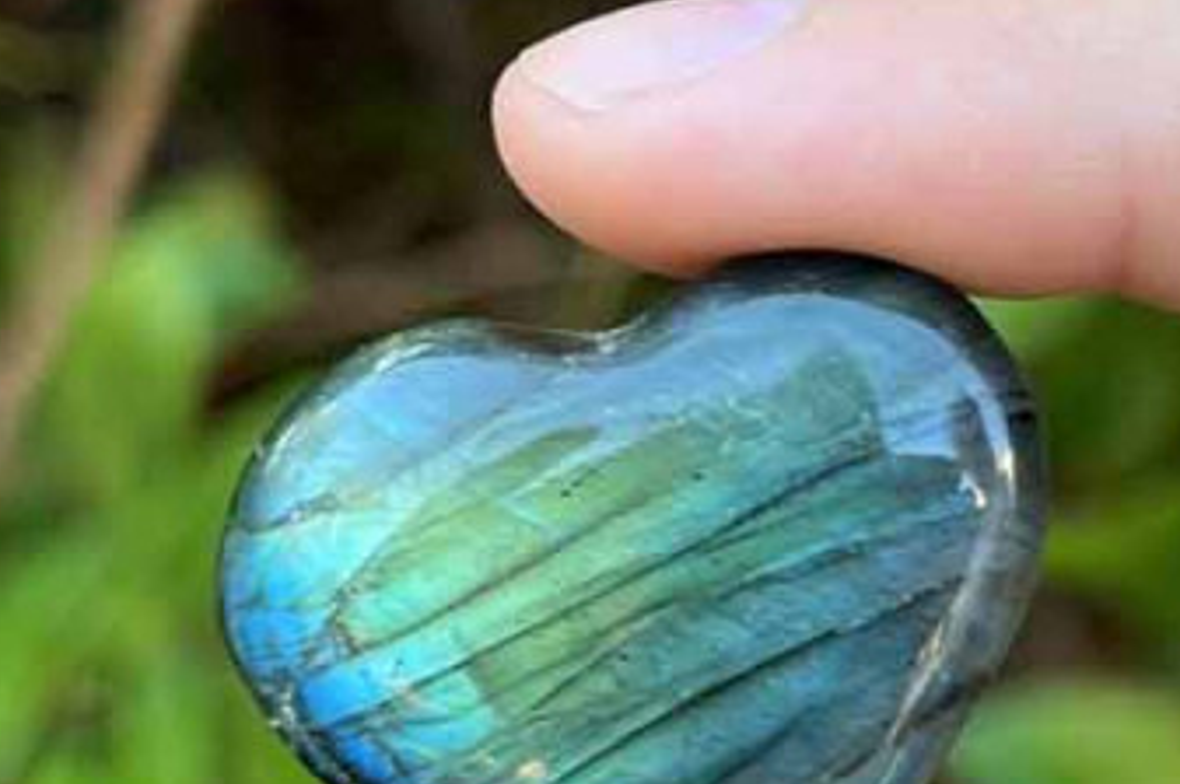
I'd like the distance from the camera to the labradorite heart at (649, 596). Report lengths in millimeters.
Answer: 192 mm
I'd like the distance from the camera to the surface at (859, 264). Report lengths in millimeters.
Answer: 200 mm
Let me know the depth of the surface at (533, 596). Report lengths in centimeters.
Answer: 19.2 cm
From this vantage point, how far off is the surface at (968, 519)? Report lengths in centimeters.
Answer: 19.5 cm
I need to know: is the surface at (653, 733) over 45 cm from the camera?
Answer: no
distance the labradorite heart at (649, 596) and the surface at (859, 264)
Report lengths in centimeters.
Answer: 1.8 cm
